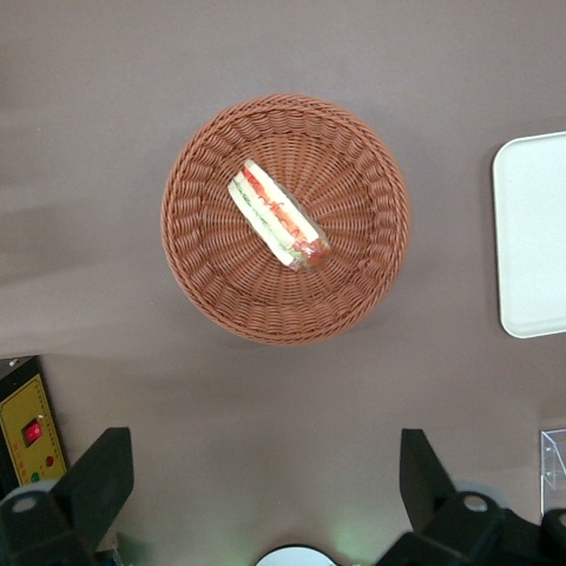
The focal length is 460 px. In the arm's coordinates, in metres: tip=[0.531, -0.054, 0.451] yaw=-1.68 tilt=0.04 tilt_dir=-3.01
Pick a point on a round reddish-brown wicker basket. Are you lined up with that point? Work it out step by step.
Round reddish-brown wicker basket: at (191, 254)
Spot straight below the gripper: (289, 259)
Gap right in the picture ≈ -0.119 m
Gap up in the picture ≈ 0.014 m
Picture right, in the arm's axes = (cos(yaw), sin(yaw)) = (cos(-1.68), sin(-1.68)) = (-0.109, -0.994)
Picture up, in the arm's axes = (-sin(yaw), cos(yaw)) = (0.994, -0.109)
Move = gap right * picture right + gap up * picture up = -0.119 * (-0.109, -0.994) + 0.014 * (0.994, -0.109) = (0.027, 0.117) m
New position = tip + move = (0.531, -0.054) + (0.027, 0.117) = (0.558, 0.063) m
Length of the move = sqrt(0.027^2 + 0.117^2) = 0.120 m
Lined up (within 0.02 m)? 0.120 >= 0.02, so no
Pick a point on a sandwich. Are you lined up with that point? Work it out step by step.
Sandwich: at (276, 216)
Spot straight below the gripper: (289, 259)
Gap right in the picture ≈ -0.011 m
Gap up in the picture ≈ 0.061 m
Picture right, in the arm's axes = (cos(yaw), sin(yaw)) = (cos(-1.68), sin(-1.68)) = (-0.109, -0.994)
Picture up, in the arm's axes = (-sin(yaw), cos(yaw)) = (0.994, -0.109)
Move = gap right * picture right + gap up * picture up = -0.011 * (-0.109, -0.994) + 0.061 * (0.994, -0.109) = (0.062, 0.004) m
New position = tip + move = (0.531, -0.054) + (0.062, 0.004) = (0.593, -0.050) m
Length of the move = sqrt(0.062^2 + 0.004^2) = 0.062 m
Lined up (within 0.02 m)? 0.062 >= 0.02, so no
